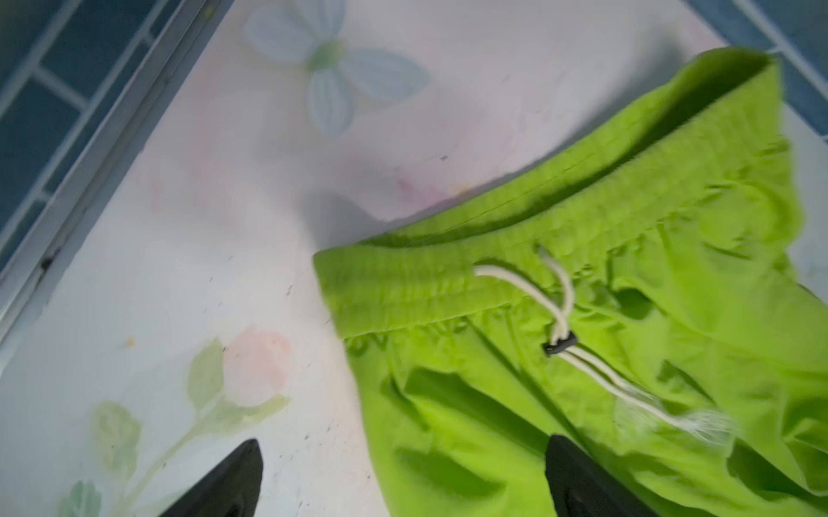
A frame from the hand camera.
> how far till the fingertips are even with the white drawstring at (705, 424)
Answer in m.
0.081
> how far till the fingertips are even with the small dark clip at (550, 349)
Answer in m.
0.093
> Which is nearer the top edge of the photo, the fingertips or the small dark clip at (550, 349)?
the small dark clip at (550, 349)
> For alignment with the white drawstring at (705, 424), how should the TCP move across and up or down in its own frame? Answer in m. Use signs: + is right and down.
(0.223, 0.094)
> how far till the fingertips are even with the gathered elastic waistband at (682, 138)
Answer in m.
0.159
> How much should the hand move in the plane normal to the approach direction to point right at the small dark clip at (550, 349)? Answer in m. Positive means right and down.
(0.101, 0.039)
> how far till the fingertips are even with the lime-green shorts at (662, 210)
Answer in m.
0.141
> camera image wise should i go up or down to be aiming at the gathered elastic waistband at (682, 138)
up
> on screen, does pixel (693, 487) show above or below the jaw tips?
below
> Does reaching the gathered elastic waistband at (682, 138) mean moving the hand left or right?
right
